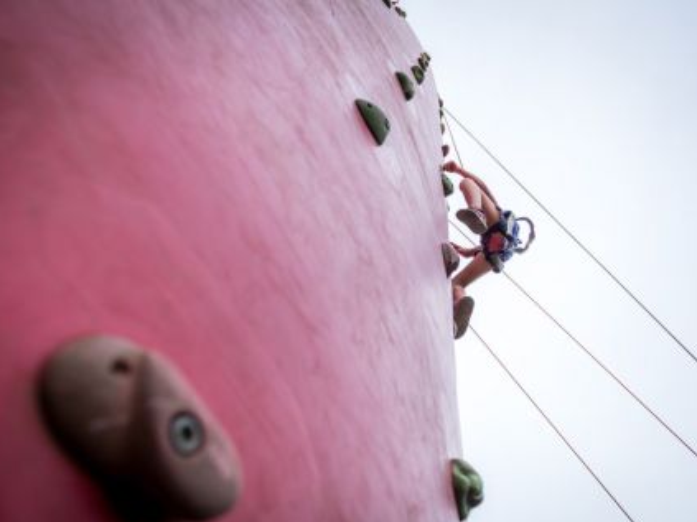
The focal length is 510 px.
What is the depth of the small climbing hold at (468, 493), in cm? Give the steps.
Opposite edges: (453, 458), (465, 520)
Physical size ≈ 20.1 cm
Size in pixels = √((465 - 453)² + (520 - 458)²) = 63 px
Depth = focal length · physical size / size in pixels = 510 · 20.1 / 63 = 162.7 cm
